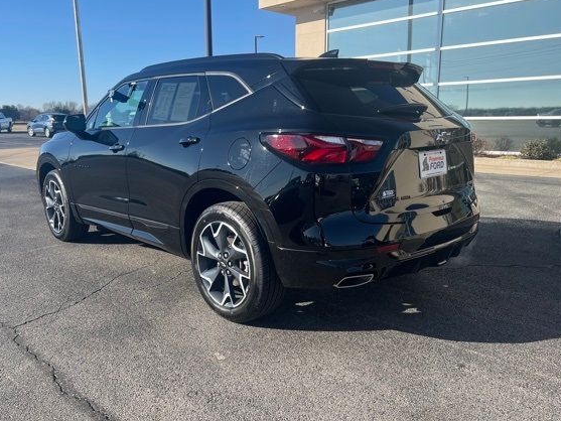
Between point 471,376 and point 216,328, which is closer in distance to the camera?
point 471,376

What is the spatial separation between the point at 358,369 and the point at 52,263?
3446 mm

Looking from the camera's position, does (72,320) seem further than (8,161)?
No

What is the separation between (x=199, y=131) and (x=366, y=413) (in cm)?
219

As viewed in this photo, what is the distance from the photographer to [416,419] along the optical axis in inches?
93.0

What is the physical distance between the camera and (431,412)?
2.41 meters

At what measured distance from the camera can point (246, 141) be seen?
316 centimetres

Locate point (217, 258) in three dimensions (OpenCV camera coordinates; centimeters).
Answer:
(-45, 34, 344)

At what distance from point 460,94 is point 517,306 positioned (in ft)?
44.0

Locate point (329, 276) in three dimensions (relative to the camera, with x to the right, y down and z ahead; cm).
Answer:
(29, 39, 291)

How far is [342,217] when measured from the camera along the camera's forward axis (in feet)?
9.34

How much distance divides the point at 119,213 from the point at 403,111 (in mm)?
2696

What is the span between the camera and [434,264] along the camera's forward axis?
3.30 m

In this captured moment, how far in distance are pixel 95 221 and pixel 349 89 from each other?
10.0 feet

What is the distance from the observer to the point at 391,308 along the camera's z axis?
3.59 metres

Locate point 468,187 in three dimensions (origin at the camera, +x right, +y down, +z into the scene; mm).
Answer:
(1370, -165, 3576)

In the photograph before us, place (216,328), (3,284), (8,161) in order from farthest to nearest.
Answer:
(8,161)
(3,284)
(216,328)

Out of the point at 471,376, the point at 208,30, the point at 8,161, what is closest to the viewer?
the point at 471,376

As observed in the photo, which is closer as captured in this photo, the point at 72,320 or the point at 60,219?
the point at 72,320

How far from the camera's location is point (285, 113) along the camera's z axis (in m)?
3.04

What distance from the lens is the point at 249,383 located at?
2694mm

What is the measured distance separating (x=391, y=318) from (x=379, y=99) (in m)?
1.52

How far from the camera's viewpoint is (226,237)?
3374 mm
